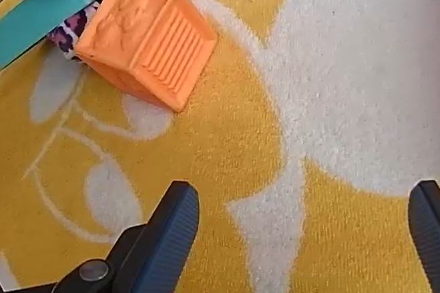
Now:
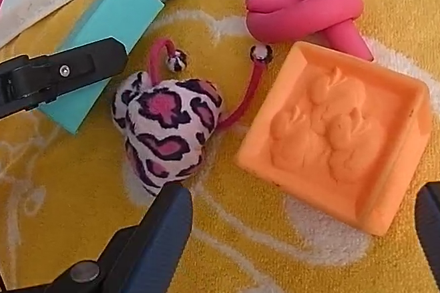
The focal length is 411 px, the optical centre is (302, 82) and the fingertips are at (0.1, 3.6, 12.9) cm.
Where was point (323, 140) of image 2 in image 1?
[120, 28]
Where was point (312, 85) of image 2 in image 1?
[121, 0]
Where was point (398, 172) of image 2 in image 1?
[156, 38]
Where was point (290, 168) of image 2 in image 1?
[101, 48]
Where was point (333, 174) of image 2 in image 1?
[122, 46]
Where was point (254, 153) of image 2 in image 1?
[85, 44]
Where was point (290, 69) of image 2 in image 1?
out of view
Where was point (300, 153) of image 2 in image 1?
[107, 38]
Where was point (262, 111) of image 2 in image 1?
[93, 21]
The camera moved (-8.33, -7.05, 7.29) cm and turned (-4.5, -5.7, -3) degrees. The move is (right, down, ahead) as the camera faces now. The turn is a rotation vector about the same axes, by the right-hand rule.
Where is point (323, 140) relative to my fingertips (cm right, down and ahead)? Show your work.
Same point in image 1: (120, 28)
Lens distortion: too large to triangulate
Depth: about 14.0 cm
Right of the camera = (x - centre x) * depth / focal length = (323 - 302) * 14.0 / 411 = 0.7 cm
Down from the camera = (y - centre y) * depth / focal length = (140 - 82) * 14.0 / 411 = 2.0 cm
Offset = (right, down, depth) - fingertips = (0.7, 2.0, 14.0) - (0.1, 3.6, 12.9) = (0.6, -1.6, 1.1) cm
Between the fingers? maybe
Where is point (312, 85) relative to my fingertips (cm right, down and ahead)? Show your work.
Same point in image 1: (121, 0)
Lens distortion: too large to triangulate
Depth: about 15.0 cm
Right of the camera = (x - centre x) * depth / focal length = (312 - 302) * 15.0 / 411 = 0.4 cm
Down from the camera = (y - centre y) * depth / focal length = (85 - 82) * 15.0 / 411 = 0.1 cm
Offset = (right, down, depth) - fingertips = (0.4, 0.1, 15.0) - (0.1, 3.6, 12.9) = (0.3, -3.5, 2.1) cm
Between the fingers? no
